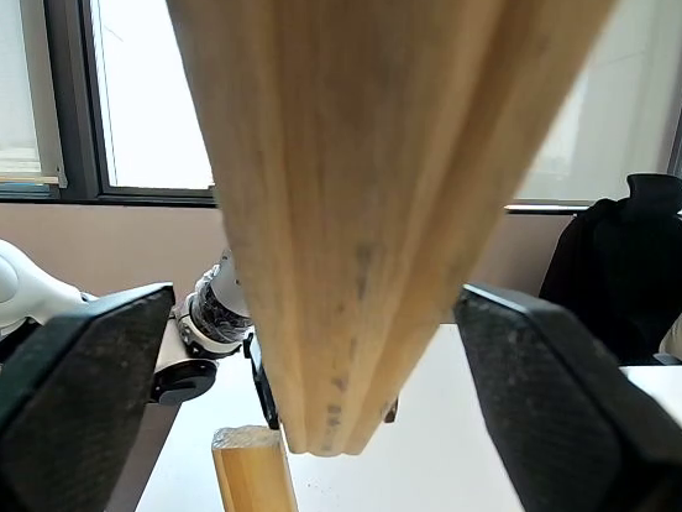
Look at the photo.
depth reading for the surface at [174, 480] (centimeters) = 42.1
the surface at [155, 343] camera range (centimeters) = 8.6
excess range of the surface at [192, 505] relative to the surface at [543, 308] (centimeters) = 31.8
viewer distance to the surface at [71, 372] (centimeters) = 6.0
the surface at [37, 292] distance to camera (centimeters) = 31.9
